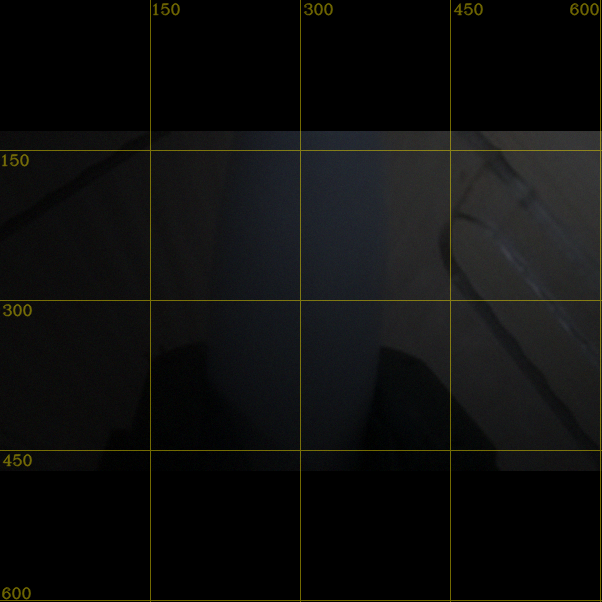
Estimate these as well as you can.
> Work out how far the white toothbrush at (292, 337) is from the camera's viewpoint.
8.1 cm.
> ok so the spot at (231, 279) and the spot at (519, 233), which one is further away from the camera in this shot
The spot at (519, 233).
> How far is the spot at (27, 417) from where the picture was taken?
17.8 cm.
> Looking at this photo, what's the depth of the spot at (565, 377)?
19.7 cm.
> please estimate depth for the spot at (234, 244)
8.1 cm.
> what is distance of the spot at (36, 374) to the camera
18.3 cm.
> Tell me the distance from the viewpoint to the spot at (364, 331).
8.5 cm.
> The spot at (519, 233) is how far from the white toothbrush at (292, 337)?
15.2 cm.
